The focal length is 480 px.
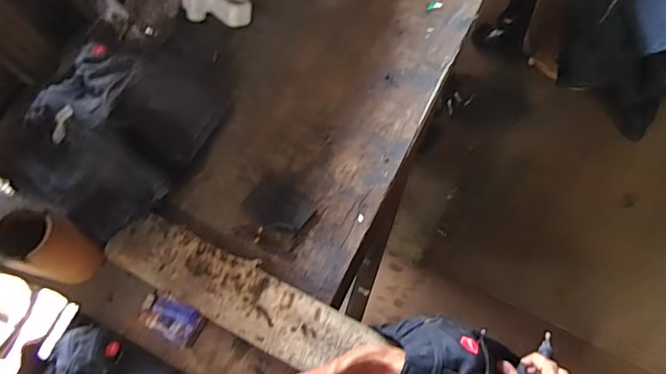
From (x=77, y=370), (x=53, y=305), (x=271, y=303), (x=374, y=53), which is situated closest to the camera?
(x=271, y=303)

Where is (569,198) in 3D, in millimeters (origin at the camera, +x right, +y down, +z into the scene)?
(770, 38, 1503)

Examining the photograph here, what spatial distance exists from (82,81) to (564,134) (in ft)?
4.41

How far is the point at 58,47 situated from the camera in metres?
0.92

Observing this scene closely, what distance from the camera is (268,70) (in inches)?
37.18

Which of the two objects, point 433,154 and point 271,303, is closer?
point 271,303

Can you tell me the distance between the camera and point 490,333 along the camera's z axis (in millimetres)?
1502

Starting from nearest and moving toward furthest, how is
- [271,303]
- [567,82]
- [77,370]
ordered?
[271,303] < [77,370] < [567,82]

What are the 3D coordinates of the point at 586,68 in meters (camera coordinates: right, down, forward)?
(0.756, -0.355, 1.381)

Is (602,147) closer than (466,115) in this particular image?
Yes

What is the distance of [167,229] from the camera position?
814mm

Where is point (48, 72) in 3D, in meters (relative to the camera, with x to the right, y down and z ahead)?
(-0.520, -0.210, 0.918)

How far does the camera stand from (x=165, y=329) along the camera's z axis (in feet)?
2.48

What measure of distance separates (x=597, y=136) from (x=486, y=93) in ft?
1.35

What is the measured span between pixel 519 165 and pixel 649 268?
543 mm

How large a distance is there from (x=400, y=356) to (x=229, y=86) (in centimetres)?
61.6

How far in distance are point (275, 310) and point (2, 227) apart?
1.327ft

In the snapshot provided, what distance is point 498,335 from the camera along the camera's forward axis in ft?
4.89

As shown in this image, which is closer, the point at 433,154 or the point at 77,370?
the point at 77,370

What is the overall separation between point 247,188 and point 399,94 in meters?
0.32

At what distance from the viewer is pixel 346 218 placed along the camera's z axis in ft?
2.61

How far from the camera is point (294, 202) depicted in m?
0.81

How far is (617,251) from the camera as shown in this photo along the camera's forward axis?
148.8 centimetres
